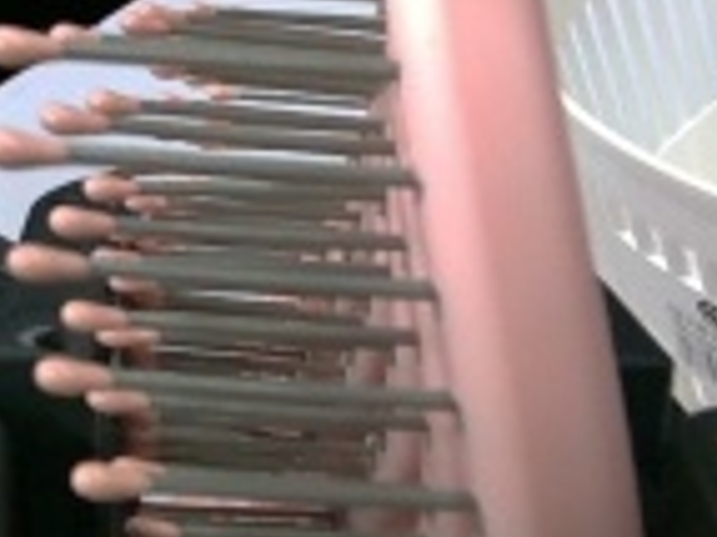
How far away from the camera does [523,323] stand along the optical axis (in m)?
0.064

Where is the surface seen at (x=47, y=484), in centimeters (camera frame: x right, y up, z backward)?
(-2.3, -1.6, -7.9)

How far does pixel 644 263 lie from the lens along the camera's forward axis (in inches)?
8.35

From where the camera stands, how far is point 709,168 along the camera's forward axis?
0.979 ft

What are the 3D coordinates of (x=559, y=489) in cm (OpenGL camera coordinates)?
(1.0, -1.2, -6.3)

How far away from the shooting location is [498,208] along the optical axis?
65mm

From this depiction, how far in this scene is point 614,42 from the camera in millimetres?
261

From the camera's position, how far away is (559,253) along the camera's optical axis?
65 mm

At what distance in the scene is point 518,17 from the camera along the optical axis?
0.224 ft

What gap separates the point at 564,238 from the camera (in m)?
0.066

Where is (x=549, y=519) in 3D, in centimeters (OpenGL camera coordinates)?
(1.0, -1.3, -6.3)

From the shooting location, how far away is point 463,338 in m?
0.065
